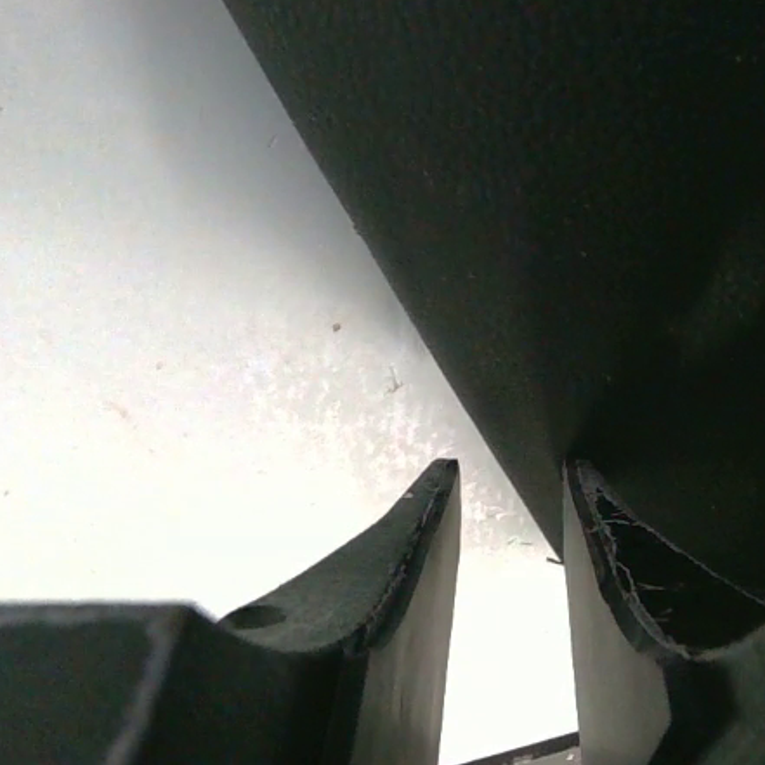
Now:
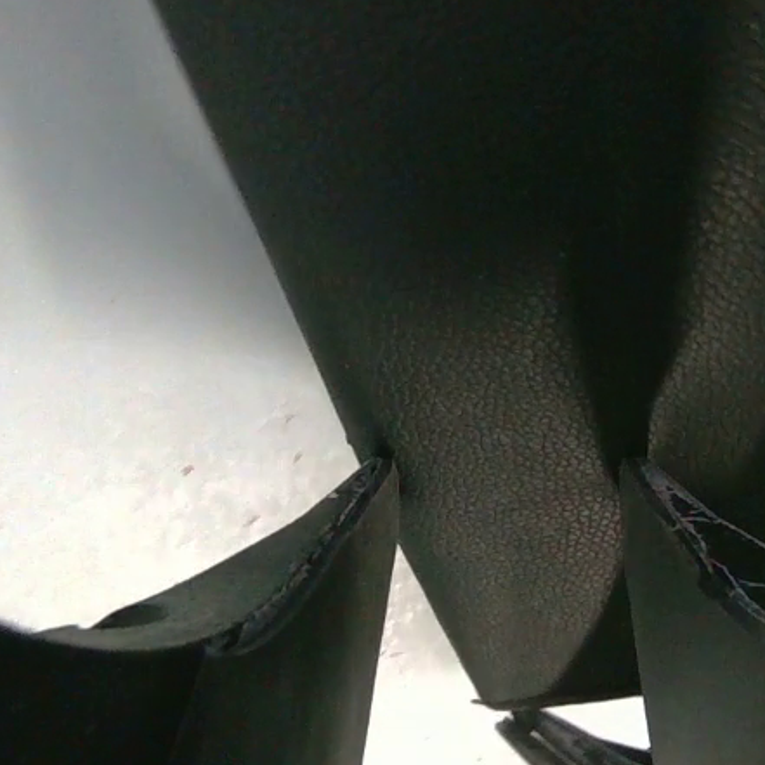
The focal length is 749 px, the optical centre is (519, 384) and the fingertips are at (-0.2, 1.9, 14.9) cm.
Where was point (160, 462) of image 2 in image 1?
[310, 317]
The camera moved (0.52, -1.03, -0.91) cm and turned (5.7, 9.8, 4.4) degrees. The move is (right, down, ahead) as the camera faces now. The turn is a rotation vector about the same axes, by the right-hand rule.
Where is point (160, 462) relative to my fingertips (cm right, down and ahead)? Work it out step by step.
Match in image 1: (310, 317)
Lens distortion: small
With the camera's turn undone = (310, 317) rotated by (-5.7, -9.8, -4.4) degrees = (162, 412)
Shift in y = 412 - 462 = -50 px
Pixels from centre = 412 - 384 = 28 px
Depth = (focal length · move down - pixels from centre · move ahead) / shift = (749 · (-1.03) - 28 · (-0.91)) / (-50) = (-771.47 - (-25.48)) / (-50) = -745.99 / (-50) = 14.9 cm
Right of the camera = (x - centre x) · depth / focal length = (160 - 519) · 14.9 / 749 = -7.1 cm
Down from the camera = (y - centre y) · depth / focal length = (462 - 384) · 14.9 / 749 = 1.6 cm
From the fingertips = (right, down, depth) - fingertips = (-7.1, 1.6, 14.9) - (-0.2, 1.9, 14.9) = (-6.9, -0.3, 0.0) cm
Between the fingers? no
